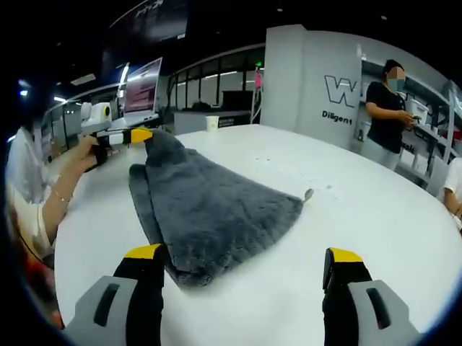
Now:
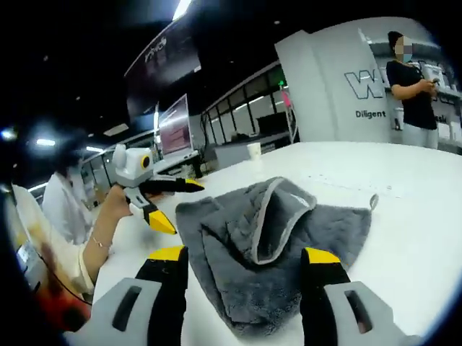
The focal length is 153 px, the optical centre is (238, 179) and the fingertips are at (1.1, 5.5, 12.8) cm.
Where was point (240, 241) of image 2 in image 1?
[186, 203]
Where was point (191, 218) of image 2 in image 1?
[144, 181]
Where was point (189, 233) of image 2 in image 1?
[141, 195]
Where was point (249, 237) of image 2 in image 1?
[194, 200]
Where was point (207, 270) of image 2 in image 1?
[155, 227]
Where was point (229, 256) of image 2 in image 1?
[174, 215]
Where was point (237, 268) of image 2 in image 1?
[181, 225]
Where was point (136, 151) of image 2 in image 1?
[101, 107]
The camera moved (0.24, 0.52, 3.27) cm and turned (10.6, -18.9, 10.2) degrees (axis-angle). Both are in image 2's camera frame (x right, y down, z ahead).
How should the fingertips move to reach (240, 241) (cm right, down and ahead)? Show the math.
In image 1: (186, 203)
Lens distortion: small
Corrected for the turn = (186, 203) rotated by (-10.6, 18.9, -10.2) degrees = (245, 236)
Disparity in x = 245 - 240 = 5 px, too small to triangulate
Depth by eye ≈ 15.0 cm
Right of the camera ≈ 0.1 cm
Down from the camera ≈ 6.5 cm
From the fingertips = (right, down, depth) - fingertips = (0.1, 6.5, 15.0) - (1.1, 5.5, 12.8) = (-1.0, 1.0, 2.2) cm
Between the fingers? no
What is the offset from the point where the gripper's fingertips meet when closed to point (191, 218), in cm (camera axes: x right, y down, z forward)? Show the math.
In image 1: (144, 181)
Lens distortion: too large to triangulate
Depth by eye ≈ 31.7 cm
Right of the camera ≈ -10.3 cm
Down from the camera ≈ 8.6 cm
From the fingertips = (right, down, depth) - fingertips = (-10.3, 8.6, 31.7) - (1.1, 5.5, 12.8) = (-11.4, 3.1, 18.9) cm
Between the fingers? no
